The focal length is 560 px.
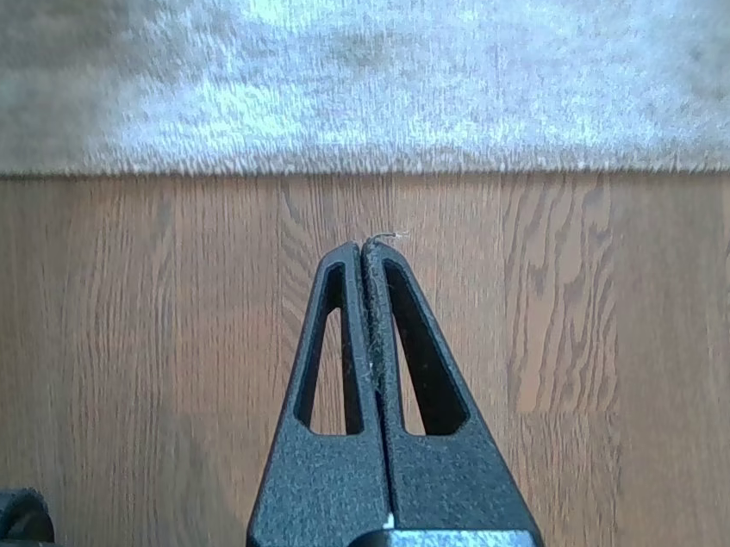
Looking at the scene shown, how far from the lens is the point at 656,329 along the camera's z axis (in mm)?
641

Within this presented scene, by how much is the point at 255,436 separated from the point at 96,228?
295mm

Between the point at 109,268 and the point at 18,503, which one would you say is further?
the point at 109,268

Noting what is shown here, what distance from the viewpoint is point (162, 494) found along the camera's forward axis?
1.925 ft

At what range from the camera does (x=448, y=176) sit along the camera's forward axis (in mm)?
637

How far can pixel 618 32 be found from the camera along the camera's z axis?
0.66 m

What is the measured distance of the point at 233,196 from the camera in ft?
2.03

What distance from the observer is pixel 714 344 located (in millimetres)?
648

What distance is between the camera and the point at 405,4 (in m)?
0.65

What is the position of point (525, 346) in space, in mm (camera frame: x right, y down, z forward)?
(174, 81, 625)

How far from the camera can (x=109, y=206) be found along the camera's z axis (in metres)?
0.61

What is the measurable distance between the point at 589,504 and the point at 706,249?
1.024ft

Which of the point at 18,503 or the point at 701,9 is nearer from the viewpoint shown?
the point at 18,503

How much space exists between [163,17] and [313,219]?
290 mm

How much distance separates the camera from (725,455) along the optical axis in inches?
25.03

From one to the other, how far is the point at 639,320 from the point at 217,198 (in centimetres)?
49.1

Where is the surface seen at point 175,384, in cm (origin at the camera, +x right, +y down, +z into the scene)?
(-21.1, 12.4, 59.8)

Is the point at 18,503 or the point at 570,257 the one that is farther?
the point at 570,257

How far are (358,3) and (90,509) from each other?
0.64 meters

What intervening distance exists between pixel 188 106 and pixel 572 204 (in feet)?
1.47

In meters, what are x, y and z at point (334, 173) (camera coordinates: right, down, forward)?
(-0.036, -0.112, 0.628)
